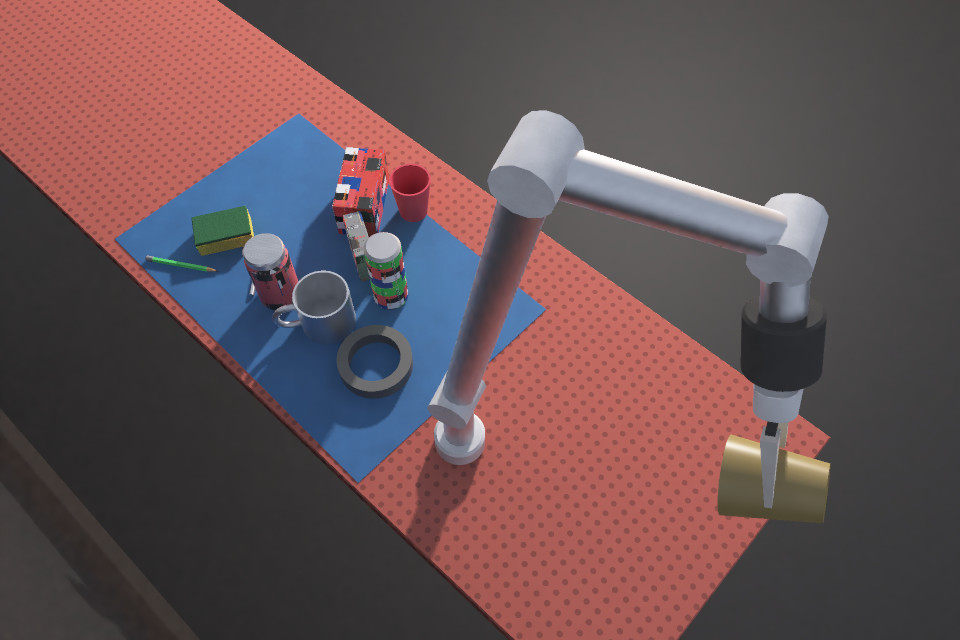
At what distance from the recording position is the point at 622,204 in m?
0.621

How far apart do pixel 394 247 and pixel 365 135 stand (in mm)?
374

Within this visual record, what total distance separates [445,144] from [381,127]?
45.40 inches

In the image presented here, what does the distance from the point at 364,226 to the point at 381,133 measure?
0.870ft

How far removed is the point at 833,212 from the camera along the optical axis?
244.7 centimetres

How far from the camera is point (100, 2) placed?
163.6 cm

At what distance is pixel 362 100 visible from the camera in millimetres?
2692

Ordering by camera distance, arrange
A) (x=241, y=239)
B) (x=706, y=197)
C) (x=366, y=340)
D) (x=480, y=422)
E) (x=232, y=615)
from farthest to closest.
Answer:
(x=232, y=615), (x=241, y=239), (x=366, y=340), (x=480, y=422), (x=706, y=197)

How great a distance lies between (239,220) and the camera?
4.312 feet

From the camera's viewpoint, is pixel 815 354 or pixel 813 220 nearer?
pixel 813 220

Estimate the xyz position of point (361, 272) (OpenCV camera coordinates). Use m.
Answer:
(-0.182, -0.073, 1.271)

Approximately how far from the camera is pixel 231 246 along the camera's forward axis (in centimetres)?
131.8

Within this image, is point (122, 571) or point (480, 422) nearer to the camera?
point (480, 422)

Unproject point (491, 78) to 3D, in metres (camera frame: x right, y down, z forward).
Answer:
(0.038, -0.799, 2.740)

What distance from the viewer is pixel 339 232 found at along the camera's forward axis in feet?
4.381

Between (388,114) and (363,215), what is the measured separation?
1.461 metres

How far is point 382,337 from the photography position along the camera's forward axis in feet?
4.008
